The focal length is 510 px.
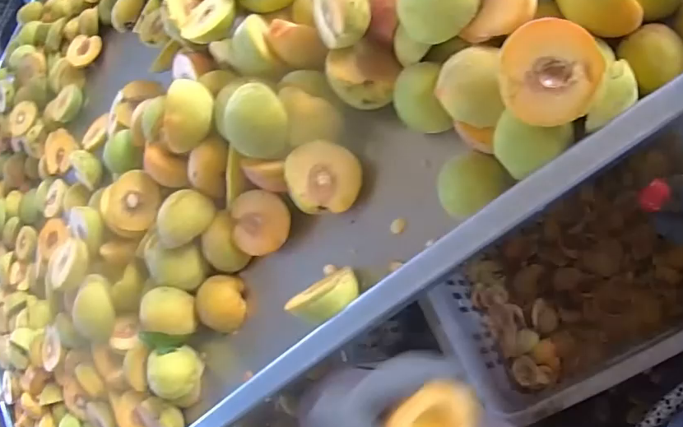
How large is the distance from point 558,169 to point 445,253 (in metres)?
0.088

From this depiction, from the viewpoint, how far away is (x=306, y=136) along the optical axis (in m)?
0.400

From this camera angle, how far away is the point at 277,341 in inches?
19.27

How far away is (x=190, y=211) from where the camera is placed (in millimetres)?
457

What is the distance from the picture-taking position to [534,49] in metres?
0.265

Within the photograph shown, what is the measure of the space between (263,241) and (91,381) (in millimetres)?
328

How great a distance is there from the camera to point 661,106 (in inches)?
9.88

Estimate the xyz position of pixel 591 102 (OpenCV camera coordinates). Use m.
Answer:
(0.143, -0.071, 0.270)

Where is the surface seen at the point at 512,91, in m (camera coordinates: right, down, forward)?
(0.095, -0.073, 0.277)

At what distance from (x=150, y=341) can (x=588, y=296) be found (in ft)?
1.571

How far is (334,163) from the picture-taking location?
402 mm

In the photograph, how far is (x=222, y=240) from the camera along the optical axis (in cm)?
46.5

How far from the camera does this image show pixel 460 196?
1.159 feet

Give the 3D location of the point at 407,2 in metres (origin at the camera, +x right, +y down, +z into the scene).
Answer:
(0.039, -0.147, 0.326)

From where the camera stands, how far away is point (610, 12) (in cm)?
27.8
